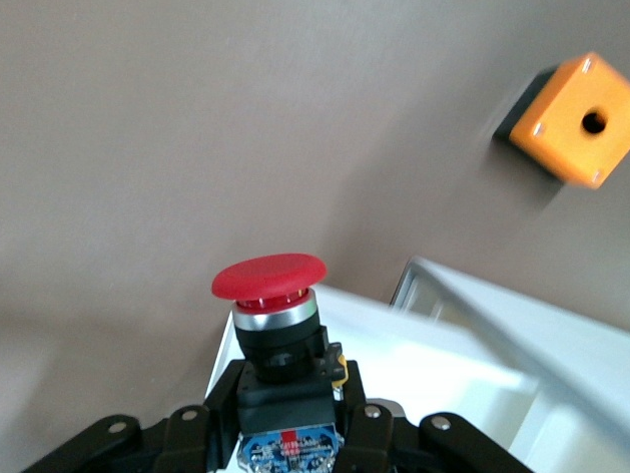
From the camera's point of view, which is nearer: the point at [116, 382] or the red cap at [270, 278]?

the red cap at [270, 278]

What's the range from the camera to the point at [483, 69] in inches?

13.8 inches

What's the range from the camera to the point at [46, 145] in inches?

14.0 inches

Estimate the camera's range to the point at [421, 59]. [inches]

13.7 inches

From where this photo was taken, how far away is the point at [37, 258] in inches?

14.9 inches

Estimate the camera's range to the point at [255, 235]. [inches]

15.0 inches

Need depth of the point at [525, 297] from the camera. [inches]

15.7 inches

